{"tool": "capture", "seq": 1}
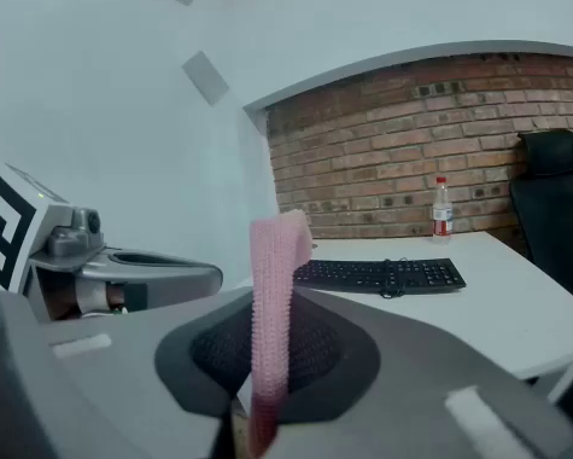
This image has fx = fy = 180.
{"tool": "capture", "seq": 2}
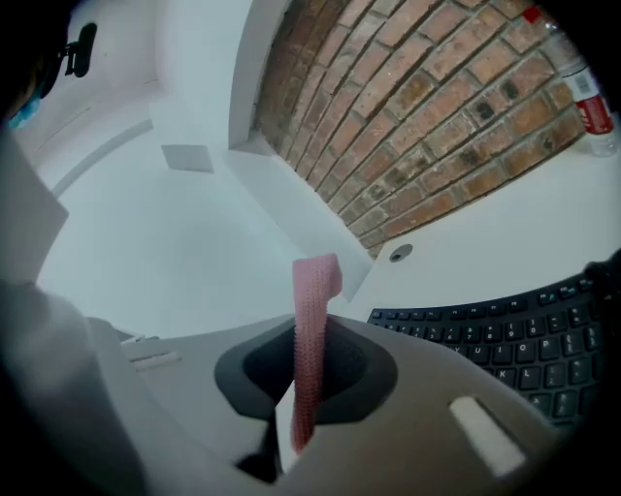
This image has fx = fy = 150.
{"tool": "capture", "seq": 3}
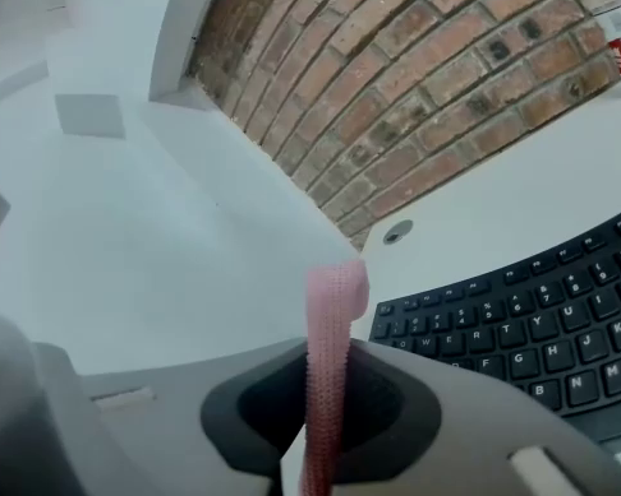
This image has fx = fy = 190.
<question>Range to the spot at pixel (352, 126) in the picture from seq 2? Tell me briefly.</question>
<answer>Maybe 0.311 m.</answer>
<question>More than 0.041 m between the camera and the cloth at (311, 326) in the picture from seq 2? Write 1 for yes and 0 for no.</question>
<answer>1</answer>
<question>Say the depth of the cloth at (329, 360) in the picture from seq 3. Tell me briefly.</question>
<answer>Depth: 0.078 m.</answer>
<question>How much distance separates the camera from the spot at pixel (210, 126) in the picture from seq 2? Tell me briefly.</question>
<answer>Approximately 0.415 m.</answer>
